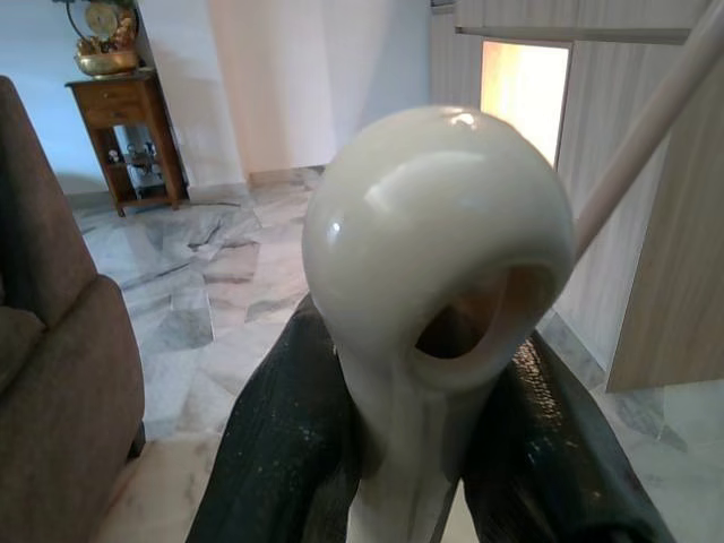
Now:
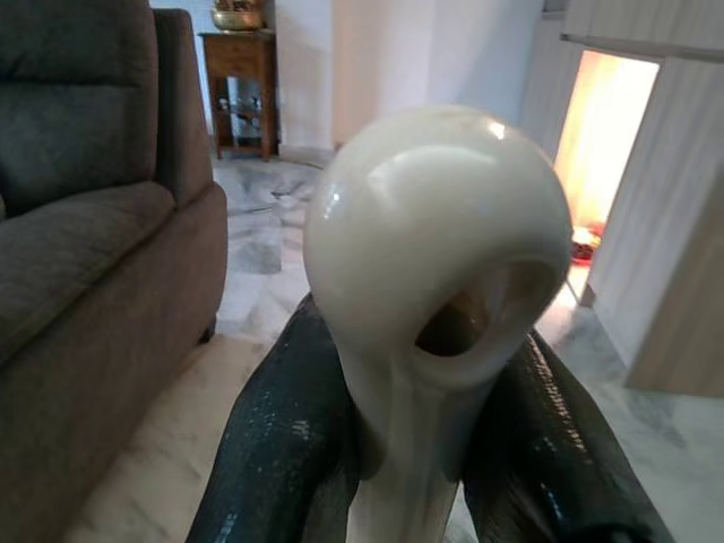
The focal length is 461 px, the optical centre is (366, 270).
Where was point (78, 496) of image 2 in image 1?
out of view
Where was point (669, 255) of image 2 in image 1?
[625, 249]
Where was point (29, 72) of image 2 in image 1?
out of view
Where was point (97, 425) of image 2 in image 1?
out of view
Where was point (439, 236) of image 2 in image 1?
moved
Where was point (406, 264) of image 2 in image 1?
moved
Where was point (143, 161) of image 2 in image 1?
out of view
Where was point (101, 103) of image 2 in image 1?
out of view
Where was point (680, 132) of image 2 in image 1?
[608, 117]
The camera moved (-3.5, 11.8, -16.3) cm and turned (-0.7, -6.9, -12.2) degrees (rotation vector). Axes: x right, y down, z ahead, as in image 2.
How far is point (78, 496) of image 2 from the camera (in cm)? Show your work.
Match in image 1: out of view, so can't triangulate
Estimated depth ≈ 78.7 cm
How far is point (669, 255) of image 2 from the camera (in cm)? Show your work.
Match in image 1: (625, 249)
Lens distortion: small
With the camera's turn undone = (625, 249) rotated by (0.7, 6.9, 12.2) degrees = (702, 307)
Parallax in y = 307 - 255 = 52 px
Pixels from centre = 307 - 270 = 37 px
Depth = (focal length * move down - pixels from centre * move ahead) / parallax = (461 * 11.8 - 37 * (-16.3)) / 52 = (5439.8 - (-603.1)) / 52 = 6042.9 / 52 = 116.2 cm
